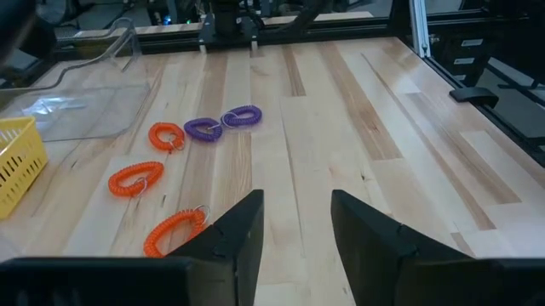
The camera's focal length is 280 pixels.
- With a reach of 20cm from the fingertips, would the gripper be able to touch the purple coil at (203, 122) without moving the arm?
A) Yes B) No
- B
- Given the location of the orange keychain at (162, 127), what camera-frame translation (left/right, up/down, forward/back) would bring the purple coil at (203, 122) to it?
A) 6cm to the right, 1cm down and 0cm back B) 6cm to the left, 1cm down and 0cm back
- B
